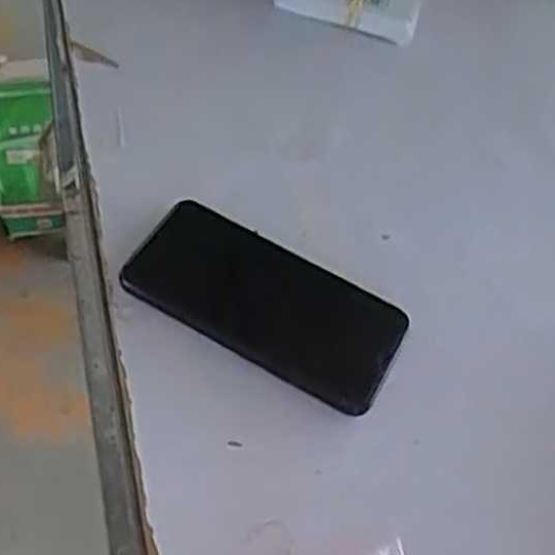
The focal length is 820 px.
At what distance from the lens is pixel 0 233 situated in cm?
143.8

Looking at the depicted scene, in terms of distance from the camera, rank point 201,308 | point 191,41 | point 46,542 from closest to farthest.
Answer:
point 201,308 < point 191,41 < point 46,542

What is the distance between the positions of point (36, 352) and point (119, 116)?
79.3 centimetres

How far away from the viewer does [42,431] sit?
1200mm

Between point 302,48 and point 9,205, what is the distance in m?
0.894

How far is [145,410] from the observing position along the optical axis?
1.420 feet

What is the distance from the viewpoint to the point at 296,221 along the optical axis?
1.762 feet

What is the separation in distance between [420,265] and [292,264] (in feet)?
0.380

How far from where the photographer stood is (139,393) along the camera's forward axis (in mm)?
437

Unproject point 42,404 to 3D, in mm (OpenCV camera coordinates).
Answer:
(-357, 192, 1227)

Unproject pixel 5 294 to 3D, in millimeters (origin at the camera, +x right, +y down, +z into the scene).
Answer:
(-457, 29, 1348)

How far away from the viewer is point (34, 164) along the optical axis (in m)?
1.349

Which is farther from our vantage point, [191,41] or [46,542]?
[46,542]

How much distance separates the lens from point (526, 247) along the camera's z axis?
592 millimetres

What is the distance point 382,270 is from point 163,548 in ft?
0.785

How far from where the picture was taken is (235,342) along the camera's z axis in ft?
1.495

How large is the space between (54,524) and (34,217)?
52.9cm

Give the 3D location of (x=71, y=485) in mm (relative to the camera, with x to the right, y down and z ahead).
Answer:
(-296, 297, 1160)

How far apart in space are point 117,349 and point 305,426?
0.111 m

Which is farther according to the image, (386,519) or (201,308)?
(201,308)

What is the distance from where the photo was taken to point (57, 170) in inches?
51.18

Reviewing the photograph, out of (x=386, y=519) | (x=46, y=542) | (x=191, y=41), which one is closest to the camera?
(x=386, y=519)
